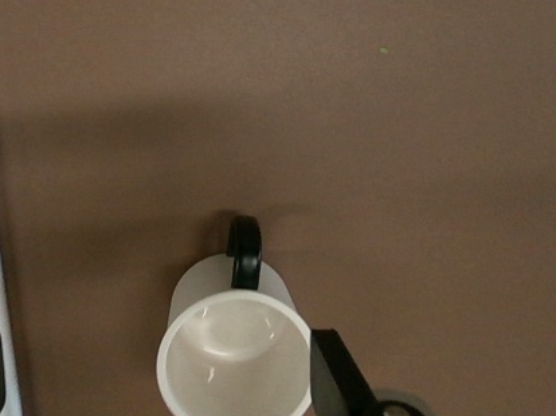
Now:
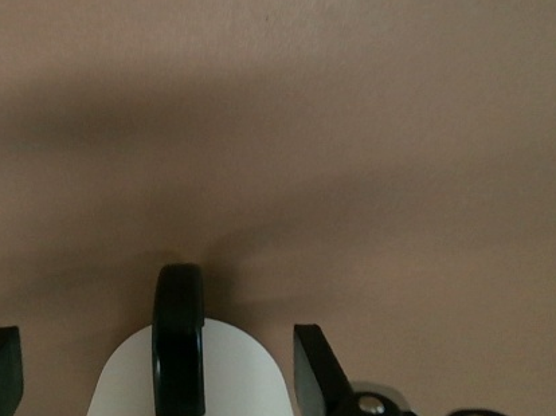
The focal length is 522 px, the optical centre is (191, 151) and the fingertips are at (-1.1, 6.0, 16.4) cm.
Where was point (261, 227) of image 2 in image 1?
[291, 204]
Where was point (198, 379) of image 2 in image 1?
[258, 274]
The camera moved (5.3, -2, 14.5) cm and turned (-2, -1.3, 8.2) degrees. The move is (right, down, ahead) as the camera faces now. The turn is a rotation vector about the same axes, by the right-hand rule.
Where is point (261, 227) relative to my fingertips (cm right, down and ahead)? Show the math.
Match in image 1: (291, 204)
Lens distortion: small
Without the rotation = (291, 204) rotated by (2, 1.3, -8.2) degrees = (308, 170)
Parallax in y = 170 - 227 = -57 px
Pixels from centre = 170 - 151 = 19 px
Depth = (focal length · move down - pixels from centre · move ahead) / parallax = (522 · (-2) - 19 · 14.5) / (-57) = (-1044 - 275.5) / (-57) = -1319.5 / (-57) = 23.1 cm
Right of the camera = (x - centre x) · depth / focal length = (261 - 191) · 23.1 / 522 = 3.1 cm
Down from the camera = (y - centre y) · depth / focal length = (227 - 151) · 23.1 / 522 = 3.4 cm
From the fingertips = (right, down, depth) - fingertips = (3.1, 3.4, 23.1) - (-1.1, 6.0, 16.4) = (4.2, -2.6, 6.7) cm
Would closing now pinch that exact spot? no
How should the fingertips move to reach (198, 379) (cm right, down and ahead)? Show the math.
Match in image 1: (258, 274)
Lens distortion: small
Without the rotation = (258, 274) rotated by (2, 1.3, -8.2) degrees = (285, 244)
Parallax in y = 244 - 379 = -135 px
Pixels from centre = 244 - 151 = 93 px
Depth = (focal length · move down - pixels from centre · move ahead) / parallax = (522 · (-2) - 93 · 14.5) / (-135) = (-1044 - 1348.5) / (-135) = -2392.5 / (-135) = 17.7 cm
Right of the camera = (x - centre x) · depth / focal length = (198 - 191) · 17.7 / 522 = 0.2 cm
Down from the camera = (y - centre y) · depth / focal length = (379 - 151) · 17.7 / 522 = 7.7 cm
From the fingertips = (right, down, depth) - fingertips = (0.2, 7.7, 17.7) - (-1.1, 6.0, 16.4) = (1.3, 1.7, 1.3) cm
Would closing now pinch that exact spot? no
